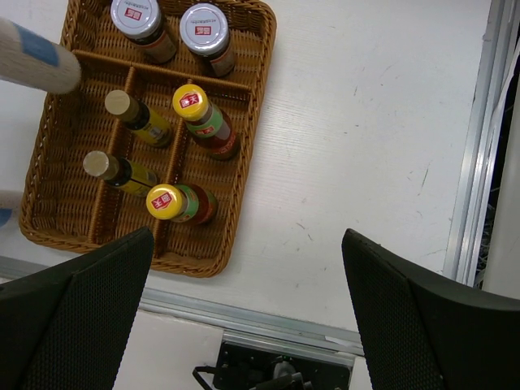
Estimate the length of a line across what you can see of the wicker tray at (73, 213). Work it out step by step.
Physical span ≈ 29.5 cm
Edges: (44, 101), (252, 144)
Span in the image = √((252 - 44)² + (144 - 101)²) = 212 px
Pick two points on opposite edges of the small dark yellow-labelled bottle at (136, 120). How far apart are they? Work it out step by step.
Physical span ≈ 3.4 cm
Edges: (130, 129), (147, 107)
Span in the image = √((147 - 130)² + (129 - 107)²) = 28 px
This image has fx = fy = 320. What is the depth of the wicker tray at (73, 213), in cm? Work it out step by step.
Distance = focal length · physical span / span in the image = 320 · 29.5 / 212 = 44.5 cm
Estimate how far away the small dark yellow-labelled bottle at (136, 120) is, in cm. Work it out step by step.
Distance = focal length · physical span / span in the image = 320 · 3.4 / 28 = 38.9 cm
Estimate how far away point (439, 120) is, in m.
0.50
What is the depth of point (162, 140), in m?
0.46
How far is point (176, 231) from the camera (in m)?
0.48
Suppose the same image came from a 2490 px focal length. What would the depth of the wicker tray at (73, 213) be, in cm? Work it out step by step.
Distance = focal length · physical span / span in the image = 2490 · 29.5 / 212 = 346.5 cm
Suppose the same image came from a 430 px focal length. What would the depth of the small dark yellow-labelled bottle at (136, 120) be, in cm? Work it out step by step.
Distance = focal length · physical span / span in the image = 430 · 3.4 / 28 = 52.2 cm
